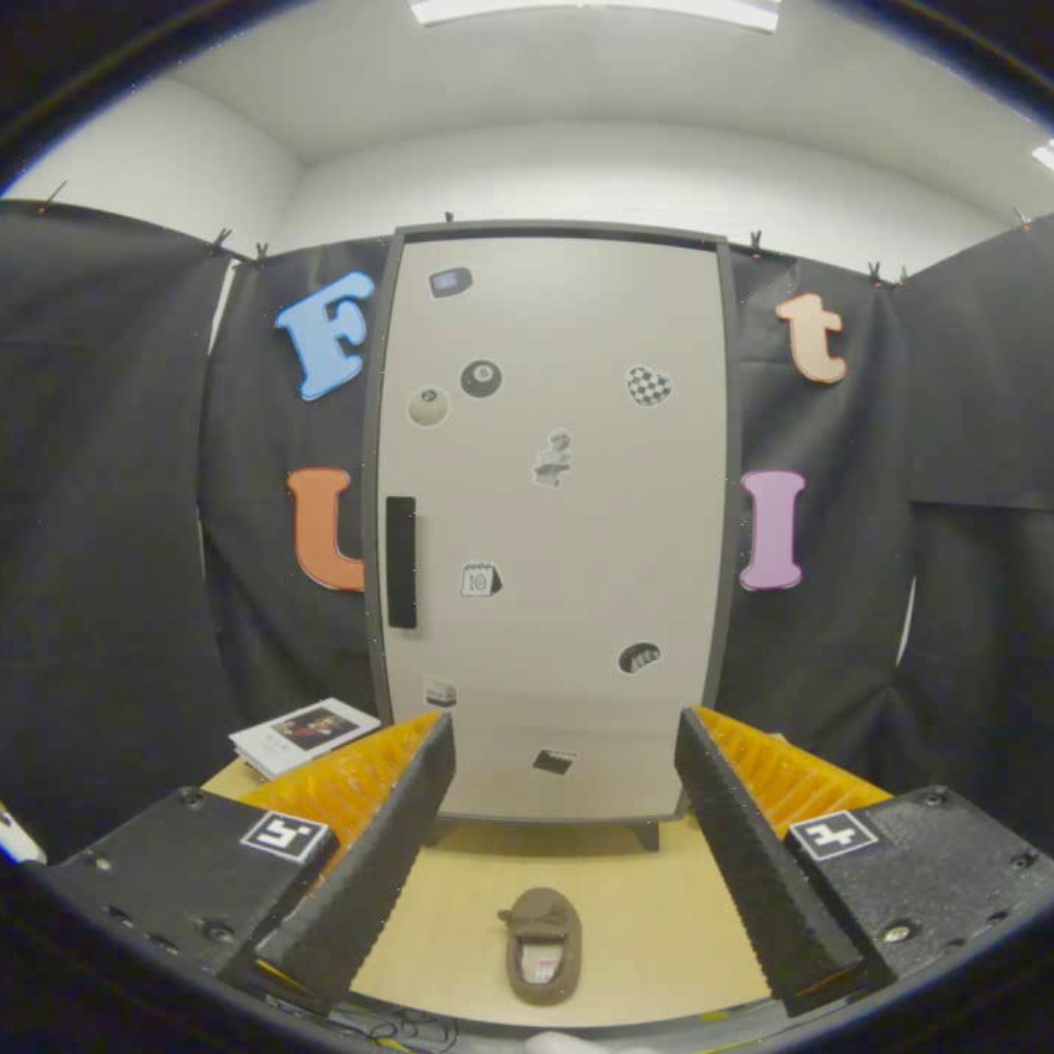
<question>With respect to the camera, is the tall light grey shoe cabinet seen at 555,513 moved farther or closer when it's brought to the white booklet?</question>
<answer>Farther.</answer>
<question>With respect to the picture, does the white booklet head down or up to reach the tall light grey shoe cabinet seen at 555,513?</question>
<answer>Up.</answer>
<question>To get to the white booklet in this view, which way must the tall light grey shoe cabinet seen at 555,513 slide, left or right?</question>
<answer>Left.</answer>
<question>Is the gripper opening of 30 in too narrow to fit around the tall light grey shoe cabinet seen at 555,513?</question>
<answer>No.</answer>
